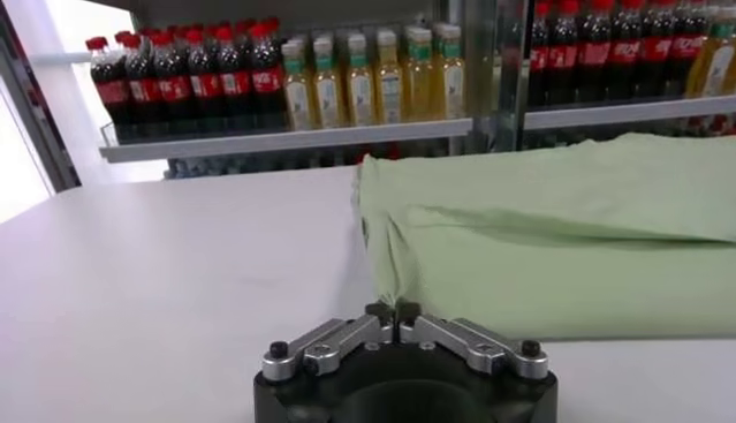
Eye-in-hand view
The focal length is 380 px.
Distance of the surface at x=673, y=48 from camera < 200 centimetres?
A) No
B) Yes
B
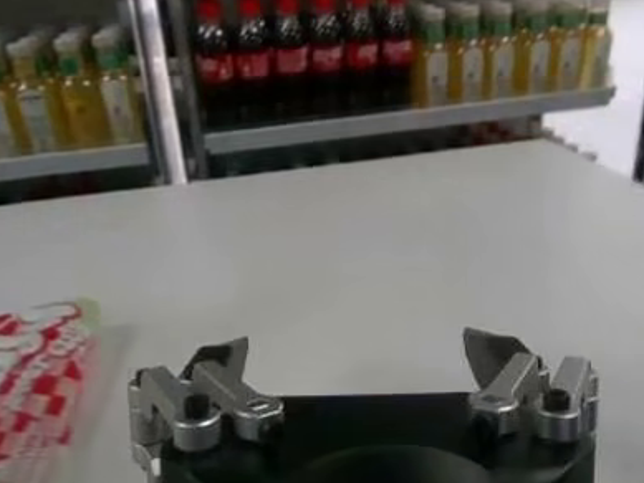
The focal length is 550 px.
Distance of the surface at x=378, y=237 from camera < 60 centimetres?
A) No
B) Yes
B
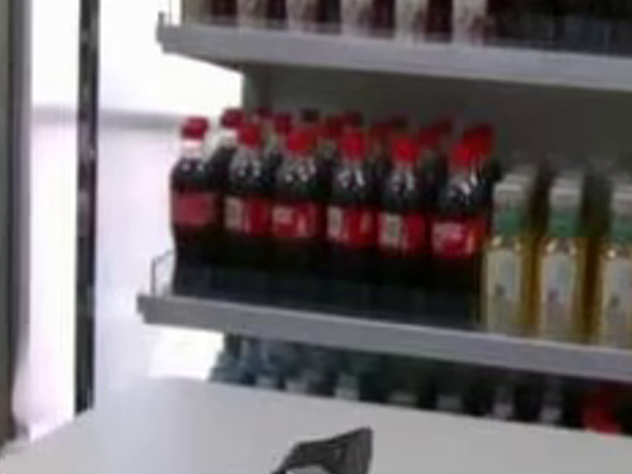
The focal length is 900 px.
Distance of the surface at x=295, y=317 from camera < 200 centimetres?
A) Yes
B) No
A
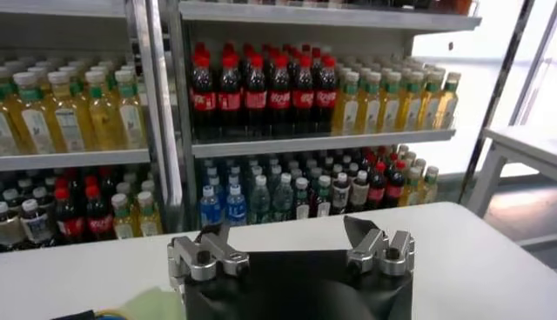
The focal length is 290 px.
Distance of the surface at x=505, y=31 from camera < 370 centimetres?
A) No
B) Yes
B
